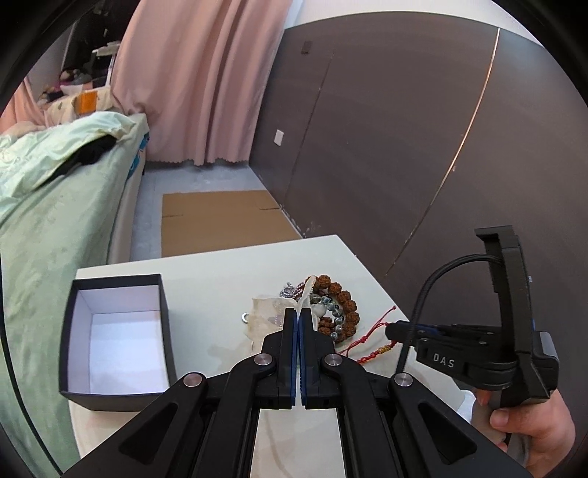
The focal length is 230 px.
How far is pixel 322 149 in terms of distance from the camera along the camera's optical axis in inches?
35.95

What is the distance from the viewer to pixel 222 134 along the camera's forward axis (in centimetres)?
132.7

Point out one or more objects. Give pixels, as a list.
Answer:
- red cord bracelet (371, 346)
- small silver ring (243, 318)
- sheer pouch (265, 319)

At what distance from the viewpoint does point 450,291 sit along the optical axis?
522 mm

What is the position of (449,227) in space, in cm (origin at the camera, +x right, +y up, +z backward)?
(41.7, 7.6, -50.9)

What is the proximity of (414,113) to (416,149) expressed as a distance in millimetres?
124

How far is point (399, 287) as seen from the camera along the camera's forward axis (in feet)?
2.234

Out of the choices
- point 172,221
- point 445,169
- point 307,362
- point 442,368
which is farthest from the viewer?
point 172,221

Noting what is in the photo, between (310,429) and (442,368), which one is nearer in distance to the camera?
(442,368)

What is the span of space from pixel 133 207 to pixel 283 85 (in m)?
1.090

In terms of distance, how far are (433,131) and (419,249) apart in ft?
1.169

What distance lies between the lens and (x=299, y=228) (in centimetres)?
115.2

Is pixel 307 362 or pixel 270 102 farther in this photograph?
pixel 270 102

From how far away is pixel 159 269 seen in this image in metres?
0.250

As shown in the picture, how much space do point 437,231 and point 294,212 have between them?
0.766 m

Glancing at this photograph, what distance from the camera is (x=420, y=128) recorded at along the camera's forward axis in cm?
51.8

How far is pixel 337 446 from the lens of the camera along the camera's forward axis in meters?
0.153

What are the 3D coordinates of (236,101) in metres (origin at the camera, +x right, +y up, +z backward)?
(-0.394, 1.013, -1.202)
